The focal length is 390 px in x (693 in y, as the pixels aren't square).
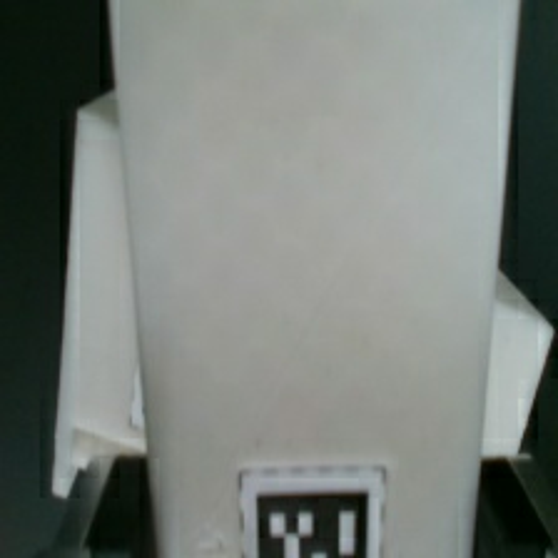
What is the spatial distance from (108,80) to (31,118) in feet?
0.14

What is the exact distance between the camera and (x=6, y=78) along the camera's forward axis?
0.683ft

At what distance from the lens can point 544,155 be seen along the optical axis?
0.766 feet

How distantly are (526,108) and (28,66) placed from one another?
0.906 feet

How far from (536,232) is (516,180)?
0.02 metres

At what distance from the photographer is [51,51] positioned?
0.21 m

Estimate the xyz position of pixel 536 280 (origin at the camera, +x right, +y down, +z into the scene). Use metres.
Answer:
(0.159, 0.002, 0.248)

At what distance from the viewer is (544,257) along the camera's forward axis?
245mm

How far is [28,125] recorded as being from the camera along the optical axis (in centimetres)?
21.3

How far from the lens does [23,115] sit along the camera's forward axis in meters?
0.21

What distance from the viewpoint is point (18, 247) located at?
0.23 meters

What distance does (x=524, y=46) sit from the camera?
222 mm

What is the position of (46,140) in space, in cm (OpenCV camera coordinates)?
(-12.9, -4.1, 21.5)

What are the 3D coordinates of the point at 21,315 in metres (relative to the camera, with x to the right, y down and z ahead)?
(-0.154, 0.013, 0.232)

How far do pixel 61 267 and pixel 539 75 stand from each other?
282mm

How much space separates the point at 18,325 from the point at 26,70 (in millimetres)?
84

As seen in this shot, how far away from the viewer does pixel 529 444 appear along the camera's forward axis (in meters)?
0.27
